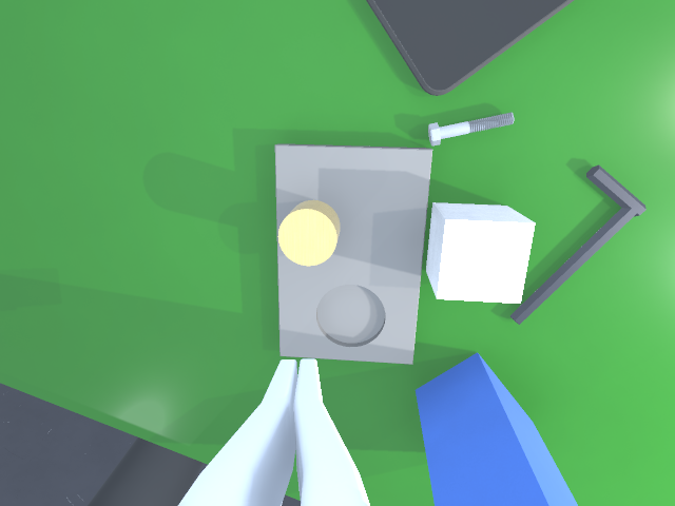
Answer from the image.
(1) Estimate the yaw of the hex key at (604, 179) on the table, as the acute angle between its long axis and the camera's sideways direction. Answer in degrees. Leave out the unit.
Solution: 53
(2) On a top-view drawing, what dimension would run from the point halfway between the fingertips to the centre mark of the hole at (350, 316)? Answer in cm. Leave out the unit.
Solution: 3.6
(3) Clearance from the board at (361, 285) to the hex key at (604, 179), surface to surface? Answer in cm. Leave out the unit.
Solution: 5.3
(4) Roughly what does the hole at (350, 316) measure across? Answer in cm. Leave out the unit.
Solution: 3.9
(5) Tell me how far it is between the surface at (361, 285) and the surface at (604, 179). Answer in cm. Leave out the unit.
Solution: 13.3
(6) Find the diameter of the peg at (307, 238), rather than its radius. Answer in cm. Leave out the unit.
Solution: 2.8
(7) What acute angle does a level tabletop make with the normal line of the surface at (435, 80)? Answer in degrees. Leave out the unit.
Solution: 90
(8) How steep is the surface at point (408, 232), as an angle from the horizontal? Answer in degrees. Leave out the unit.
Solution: 0
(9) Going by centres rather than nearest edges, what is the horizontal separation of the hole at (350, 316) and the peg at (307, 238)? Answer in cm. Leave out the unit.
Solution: 5.6
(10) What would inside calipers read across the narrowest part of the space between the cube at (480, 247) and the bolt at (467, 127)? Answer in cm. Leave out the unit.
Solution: 3.0
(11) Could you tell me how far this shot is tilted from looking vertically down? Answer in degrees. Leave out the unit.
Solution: 18
